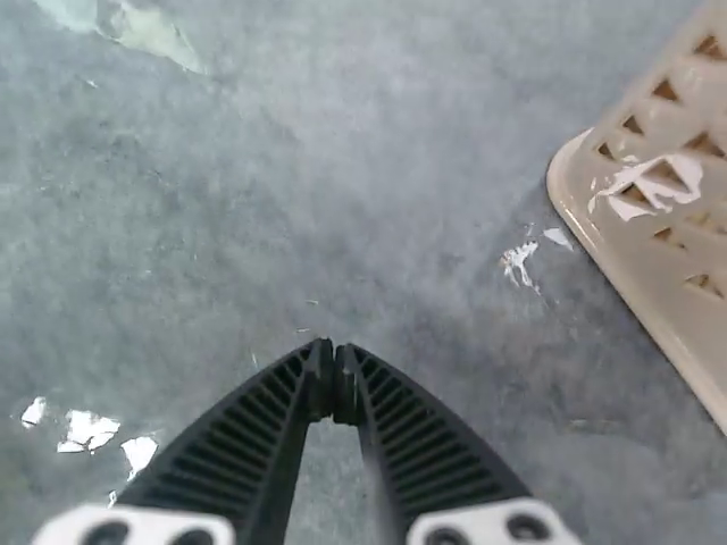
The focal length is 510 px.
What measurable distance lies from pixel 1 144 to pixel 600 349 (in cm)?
22.8

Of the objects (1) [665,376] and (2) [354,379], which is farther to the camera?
(1) [665,376]

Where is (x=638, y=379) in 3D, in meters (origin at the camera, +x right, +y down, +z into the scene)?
(0.090, 0.036, 0.176)

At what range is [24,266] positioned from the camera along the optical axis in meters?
0.178

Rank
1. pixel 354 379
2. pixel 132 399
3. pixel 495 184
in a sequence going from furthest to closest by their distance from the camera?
pixel 495 184
pixel 132 399
pixel 354 379

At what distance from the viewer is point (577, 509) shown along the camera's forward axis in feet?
0.544

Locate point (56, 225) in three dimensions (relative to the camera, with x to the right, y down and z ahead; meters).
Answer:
(-0.112, -0.017, 0.182)

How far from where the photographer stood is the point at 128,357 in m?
0.172

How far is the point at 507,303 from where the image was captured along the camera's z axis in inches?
7.09

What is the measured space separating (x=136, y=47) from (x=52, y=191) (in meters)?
0.064

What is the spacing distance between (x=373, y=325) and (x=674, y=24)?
0.175 meters

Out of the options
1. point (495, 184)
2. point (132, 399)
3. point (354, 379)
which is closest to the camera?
point (354, 379)

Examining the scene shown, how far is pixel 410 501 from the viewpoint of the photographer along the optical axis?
0.082 meters

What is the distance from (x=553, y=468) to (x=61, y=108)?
21.7cm

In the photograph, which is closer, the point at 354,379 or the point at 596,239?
the point at 354,379

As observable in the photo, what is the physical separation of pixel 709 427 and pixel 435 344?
0.313 feet

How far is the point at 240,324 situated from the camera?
6.92 inches

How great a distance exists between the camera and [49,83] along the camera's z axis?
0.638ft

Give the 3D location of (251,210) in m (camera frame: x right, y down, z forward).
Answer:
(-0.044, -0.023, 0.185)

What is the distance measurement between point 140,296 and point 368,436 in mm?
112

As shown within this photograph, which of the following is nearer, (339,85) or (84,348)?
(84,348)

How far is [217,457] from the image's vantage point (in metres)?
0.089

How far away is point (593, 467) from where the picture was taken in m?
0.169
